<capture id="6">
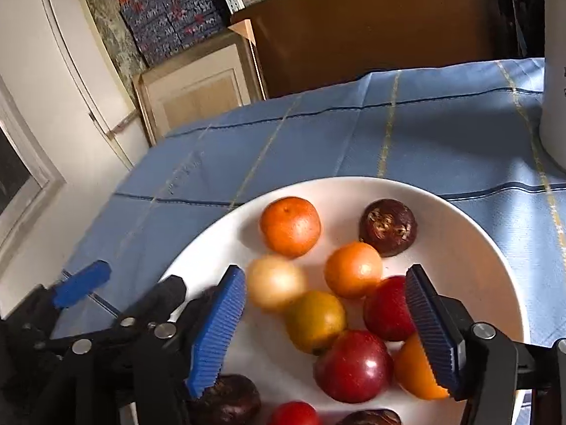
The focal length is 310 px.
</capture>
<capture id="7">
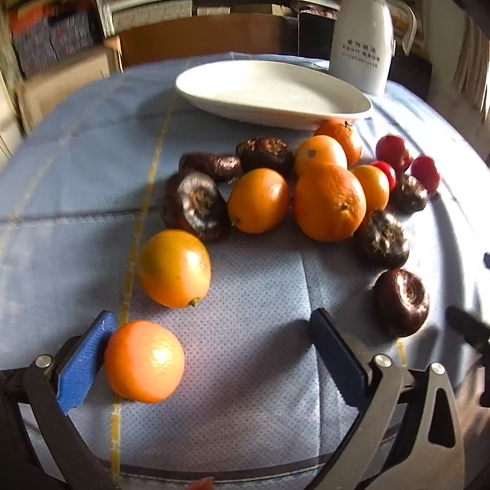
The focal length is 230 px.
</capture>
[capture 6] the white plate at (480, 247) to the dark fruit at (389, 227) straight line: 62 millimeters.
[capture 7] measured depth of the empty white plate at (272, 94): 263 millimeters.
